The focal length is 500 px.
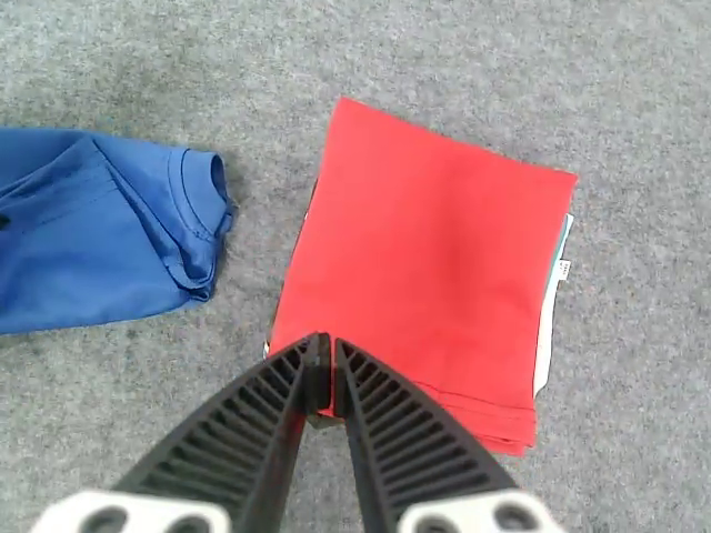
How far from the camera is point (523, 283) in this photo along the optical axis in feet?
0.924

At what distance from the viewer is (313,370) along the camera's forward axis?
0.123m

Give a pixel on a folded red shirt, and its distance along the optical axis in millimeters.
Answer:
[428, 261], 283 millimeters

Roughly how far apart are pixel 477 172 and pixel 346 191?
0.258ft

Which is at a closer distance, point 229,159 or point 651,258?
point 229,159

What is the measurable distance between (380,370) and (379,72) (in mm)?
303

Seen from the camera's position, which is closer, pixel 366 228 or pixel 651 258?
pixel 366 228

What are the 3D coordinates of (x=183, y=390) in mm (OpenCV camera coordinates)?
(-109, 74, 301)

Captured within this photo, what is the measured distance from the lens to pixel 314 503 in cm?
30.8

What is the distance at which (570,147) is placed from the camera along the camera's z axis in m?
0.402

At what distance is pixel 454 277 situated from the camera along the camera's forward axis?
285mm

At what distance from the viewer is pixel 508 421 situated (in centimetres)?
26.7

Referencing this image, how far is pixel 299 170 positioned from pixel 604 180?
24.6cm

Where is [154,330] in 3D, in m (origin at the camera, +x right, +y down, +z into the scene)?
(-0.127, 0.038, 0.302)

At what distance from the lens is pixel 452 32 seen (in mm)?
392

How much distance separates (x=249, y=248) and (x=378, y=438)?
0.246 meters

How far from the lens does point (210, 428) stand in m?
0.095
